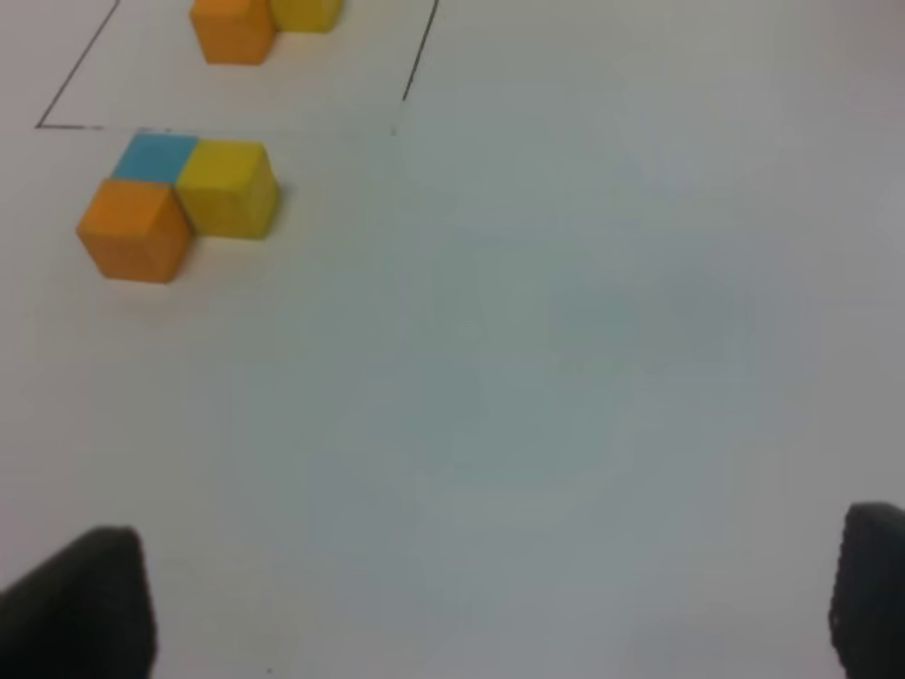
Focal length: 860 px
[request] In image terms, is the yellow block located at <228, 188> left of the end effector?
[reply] yes
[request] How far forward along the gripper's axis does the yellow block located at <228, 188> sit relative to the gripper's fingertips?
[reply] 362mm
